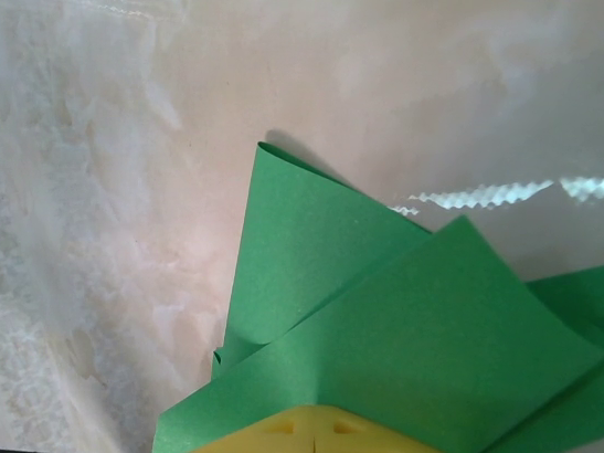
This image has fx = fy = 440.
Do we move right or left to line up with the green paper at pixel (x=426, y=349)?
right

